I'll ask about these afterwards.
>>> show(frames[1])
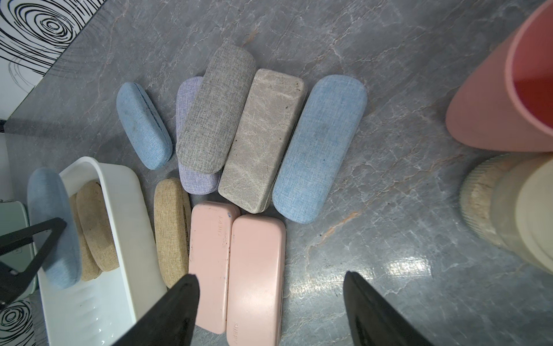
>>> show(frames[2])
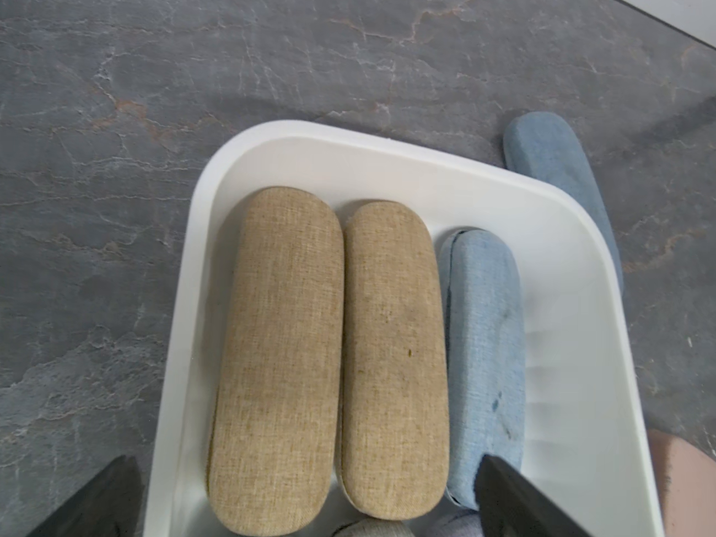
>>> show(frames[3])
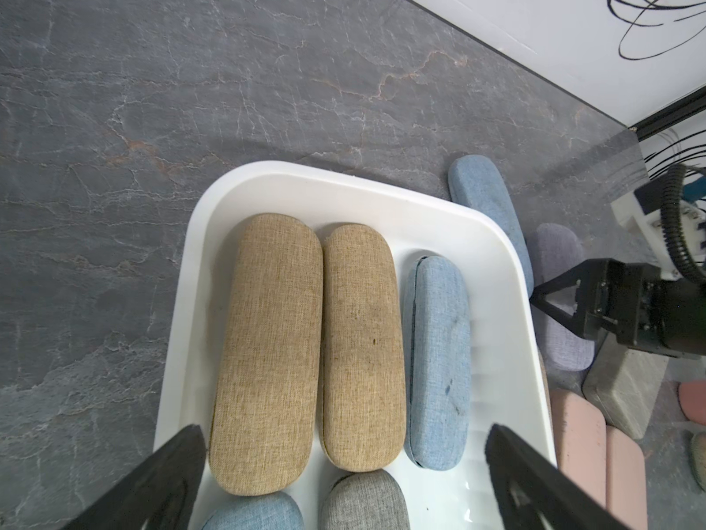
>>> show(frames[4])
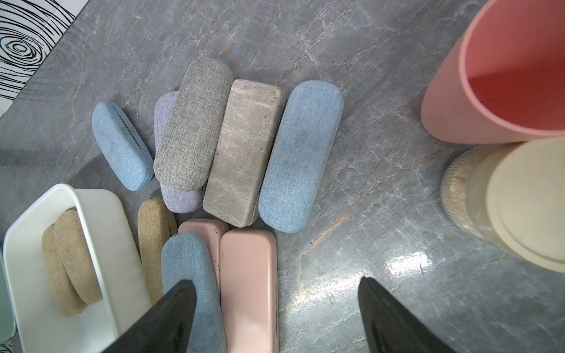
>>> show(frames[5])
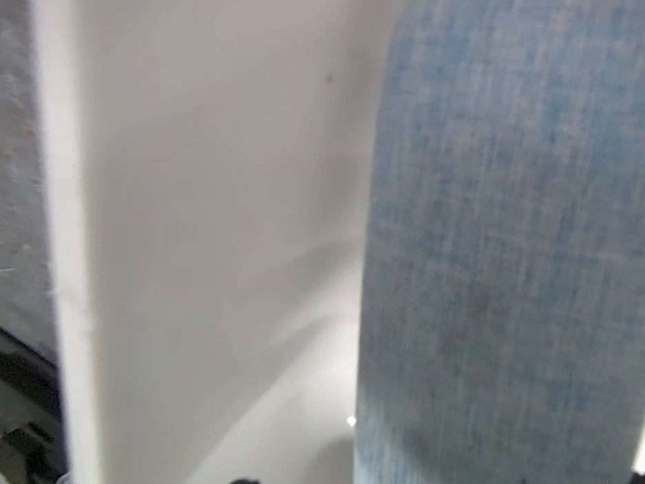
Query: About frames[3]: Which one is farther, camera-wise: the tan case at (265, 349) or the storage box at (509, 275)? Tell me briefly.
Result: I'd go with the storage box.
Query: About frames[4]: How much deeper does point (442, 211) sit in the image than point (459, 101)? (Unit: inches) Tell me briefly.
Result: Close to 3.2 in.
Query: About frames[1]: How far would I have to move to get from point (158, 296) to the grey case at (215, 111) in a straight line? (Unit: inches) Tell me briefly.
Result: They're about 11.3 in apart.
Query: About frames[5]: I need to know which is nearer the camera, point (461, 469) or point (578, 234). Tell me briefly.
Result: Point (578, 234), it seems.
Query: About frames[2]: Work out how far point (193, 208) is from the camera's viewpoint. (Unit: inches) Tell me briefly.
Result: It's 5.6 in away.
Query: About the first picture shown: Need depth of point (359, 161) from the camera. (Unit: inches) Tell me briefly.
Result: Its depth is about 8.9 in.
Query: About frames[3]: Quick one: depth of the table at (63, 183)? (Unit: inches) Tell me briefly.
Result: Depth: 7.3 in.
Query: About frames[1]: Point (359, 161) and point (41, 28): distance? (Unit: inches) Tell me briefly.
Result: ~30.3 in
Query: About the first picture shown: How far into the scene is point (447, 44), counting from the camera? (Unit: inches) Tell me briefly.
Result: Around 7.7 in.
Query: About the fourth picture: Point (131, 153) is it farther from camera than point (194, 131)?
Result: Yes
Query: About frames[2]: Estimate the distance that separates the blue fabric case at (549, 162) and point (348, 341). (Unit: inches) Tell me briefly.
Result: That's roughly 8.7 in.
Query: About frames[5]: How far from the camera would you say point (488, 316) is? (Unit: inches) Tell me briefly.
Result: Its depth is about 3.2 in.
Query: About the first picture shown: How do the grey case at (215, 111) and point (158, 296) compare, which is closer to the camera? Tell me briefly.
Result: The grey case at (215, 111) is the nearer one.
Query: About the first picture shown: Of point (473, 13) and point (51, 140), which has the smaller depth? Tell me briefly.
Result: Point (473, 13) is nearer the lens.
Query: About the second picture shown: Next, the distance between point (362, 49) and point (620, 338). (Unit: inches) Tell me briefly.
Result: About 10.1 in apart.
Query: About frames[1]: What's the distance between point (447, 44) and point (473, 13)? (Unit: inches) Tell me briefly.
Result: Somewhere around 1.2 in.
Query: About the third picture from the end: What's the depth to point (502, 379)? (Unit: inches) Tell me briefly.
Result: Around 9.7 in.
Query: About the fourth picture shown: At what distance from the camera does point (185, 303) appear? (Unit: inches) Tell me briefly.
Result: About 3.4 in from the camera.
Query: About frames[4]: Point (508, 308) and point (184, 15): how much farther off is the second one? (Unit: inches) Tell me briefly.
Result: 5.1 in more distance.
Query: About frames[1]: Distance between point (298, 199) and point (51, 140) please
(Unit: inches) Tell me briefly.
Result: The distance is about 26.3 in.
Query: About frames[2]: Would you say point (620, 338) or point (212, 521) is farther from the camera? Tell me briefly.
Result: I think point (620, 338).
